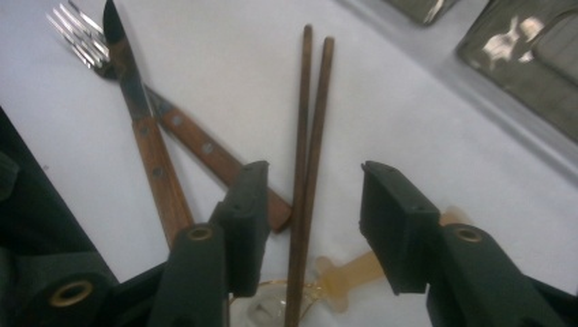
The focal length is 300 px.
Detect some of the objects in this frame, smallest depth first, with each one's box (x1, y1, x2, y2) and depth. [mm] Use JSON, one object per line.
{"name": "clear plastic spoon", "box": [230, 207, 473, 327], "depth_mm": 147}
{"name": "knife with wooden handle", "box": [104, 0, 194, 247], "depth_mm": 154}
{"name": "knife with wooden handle", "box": [144, 86, 292, 233], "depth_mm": 165}
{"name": "brown wooden chopstick", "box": [285, 26, 334, 327], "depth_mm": 173}
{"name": "fork with wooden handle", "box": [48, 1, 292, 233], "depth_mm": 199}

